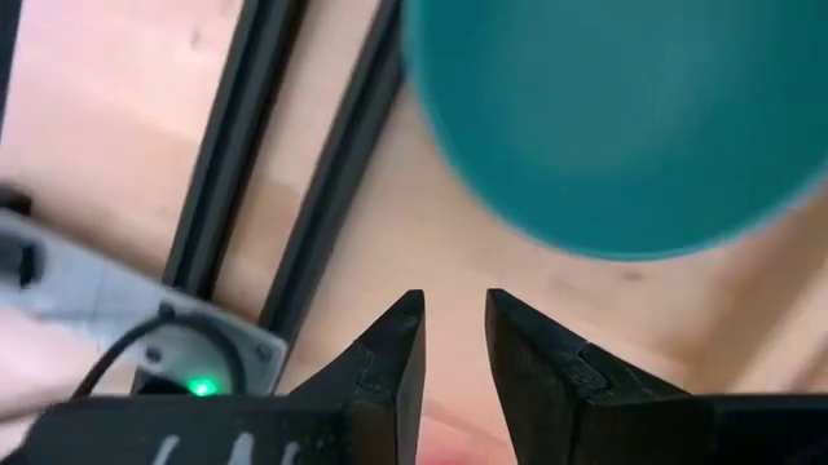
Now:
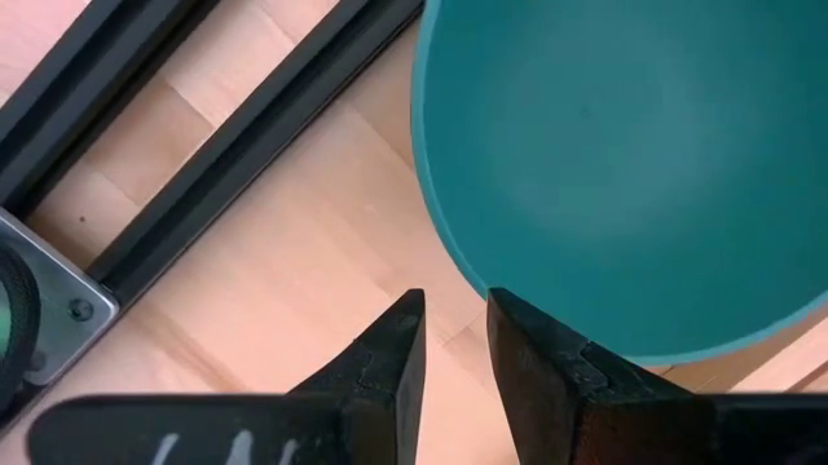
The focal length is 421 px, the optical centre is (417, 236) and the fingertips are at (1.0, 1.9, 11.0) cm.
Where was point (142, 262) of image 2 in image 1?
[291, 305]
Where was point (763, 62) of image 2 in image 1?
out of view
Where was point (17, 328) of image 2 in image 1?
[233, 379]
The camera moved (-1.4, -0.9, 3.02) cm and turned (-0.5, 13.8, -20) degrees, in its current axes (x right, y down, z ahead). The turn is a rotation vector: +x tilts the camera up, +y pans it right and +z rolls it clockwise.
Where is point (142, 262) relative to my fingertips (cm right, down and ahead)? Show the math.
In image 1: (291, 305)
Lens distortion: small
With the camera's turn undone = (291, 305) rotated by (0.5, -13.8, 20) degrees = (153, 237)
Shift in y = 237 - 262 = -25 px
Pixels from centre = 237 - 236 = 1 px
Depth = (focal length * move down - pixels from centre * move ahead) / shift = (421 * (-0.9) - 1 * 3.02) / (-25) = (-378.9 - 3.02) / (-25) = -381.92 / (-25) = 15.3 cm
Right of the camera = (x - centre x) * depth / focal length = (142 - 417) * 15.3 / 421 = -10.0 cm
Down from the camera = (y - centre y) * depth / focal length = (262 - 236) * 15.3 / 421 = 0.9 cm
Offset = (right, down, depth) - fingertips = (-10.0, 0.9, 15.3) - (1.0, 1.9, 11.0) = (-11.0, -1.0, 4.3) cm
Would the fingertips close on that exact spot? no
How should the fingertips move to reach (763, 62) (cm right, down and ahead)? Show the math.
In image 1: out of view, so can't triangulate
Estimated depth ≈ 14.0 cm
Right of the camera ≈ 11.7 cm
Down from the camera ≈ -5.9 cm
Offset = (right, down, depth) - fingertips = (11.7, -5.9, 14.0) - (1.0, 1.9, 11.0) = (10.7, -7.8, 3.0) cm
Would the fingertips close on that exact spot? no
